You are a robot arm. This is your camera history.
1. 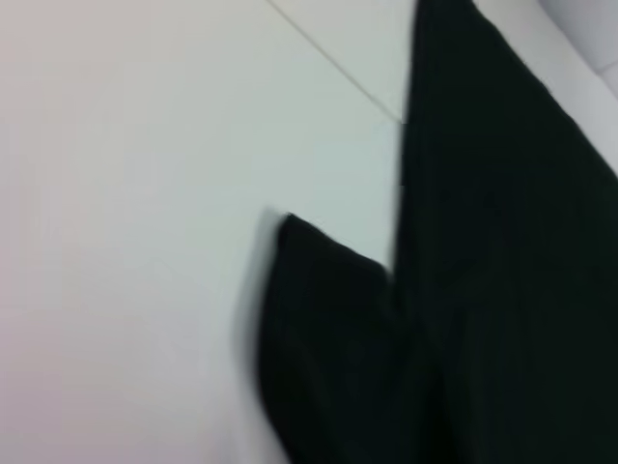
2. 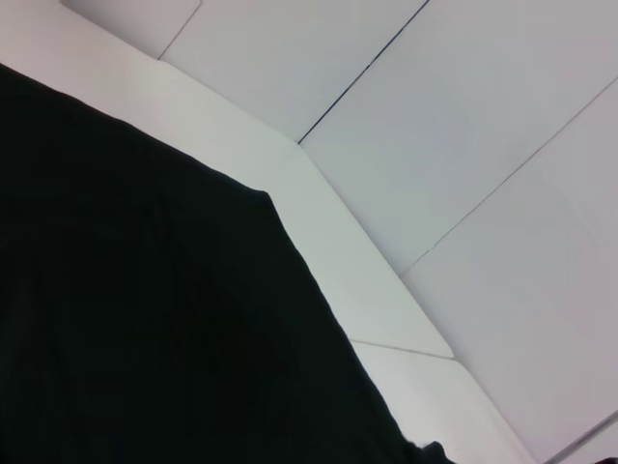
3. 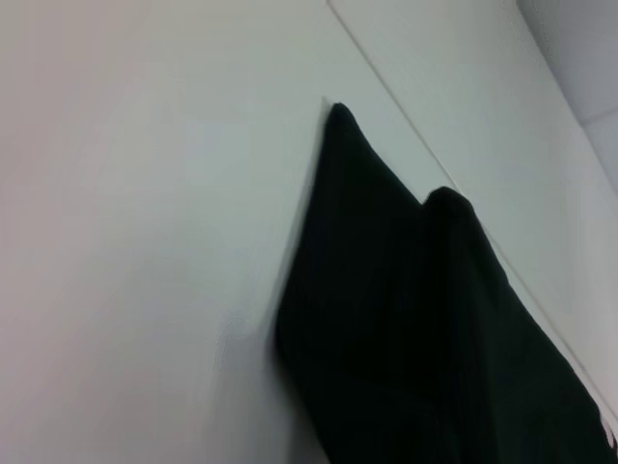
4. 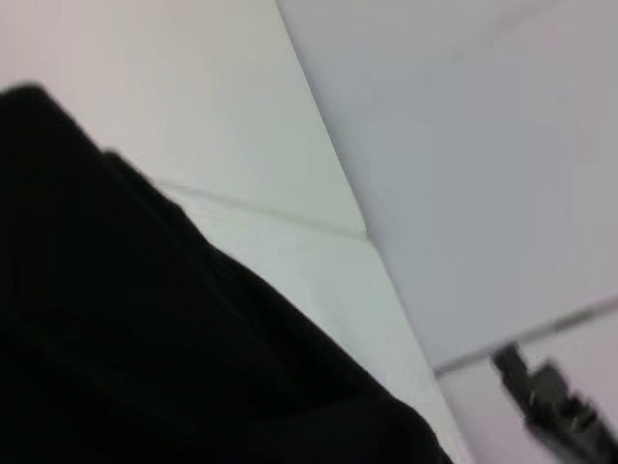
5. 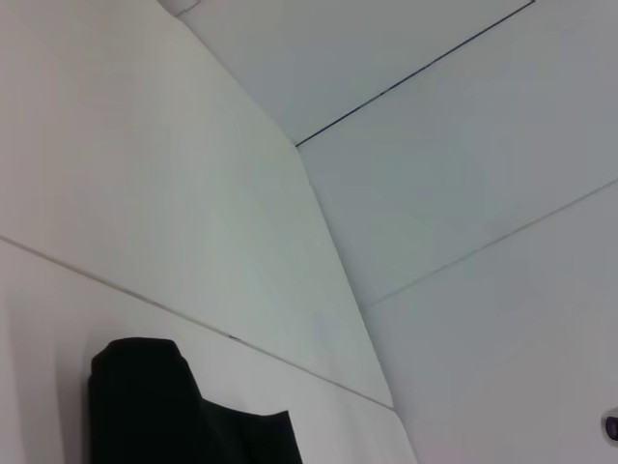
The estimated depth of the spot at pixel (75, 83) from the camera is 52.8 centimeters.
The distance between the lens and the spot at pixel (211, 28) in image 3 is 22.8 centimeters.
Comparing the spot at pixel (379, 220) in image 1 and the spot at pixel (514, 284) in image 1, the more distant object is the spot at pixel (514, 284) in image 1.
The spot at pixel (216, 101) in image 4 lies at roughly 57.5 centimeters from the camera.
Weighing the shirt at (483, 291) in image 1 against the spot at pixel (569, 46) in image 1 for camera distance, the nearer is the shirt at (483, 291) in image 1.
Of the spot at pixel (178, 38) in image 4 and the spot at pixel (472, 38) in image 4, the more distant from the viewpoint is the spot at pixel (472, 38) in image 4.
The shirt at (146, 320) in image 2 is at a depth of 44.7 centimeters.
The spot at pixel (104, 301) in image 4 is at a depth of 32.3 centimeters.
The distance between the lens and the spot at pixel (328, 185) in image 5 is 115.1 centimeters.
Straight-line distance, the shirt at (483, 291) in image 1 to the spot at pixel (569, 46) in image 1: 66.2 centimeters.
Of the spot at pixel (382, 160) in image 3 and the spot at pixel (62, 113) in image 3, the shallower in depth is the spot at pixel (62, 113) in image 3.
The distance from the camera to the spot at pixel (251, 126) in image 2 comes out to 108.3 centimeters.
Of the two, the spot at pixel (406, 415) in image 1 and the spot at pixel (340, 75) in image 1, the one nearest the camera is the spot at pixel (406, 415) in image 1.
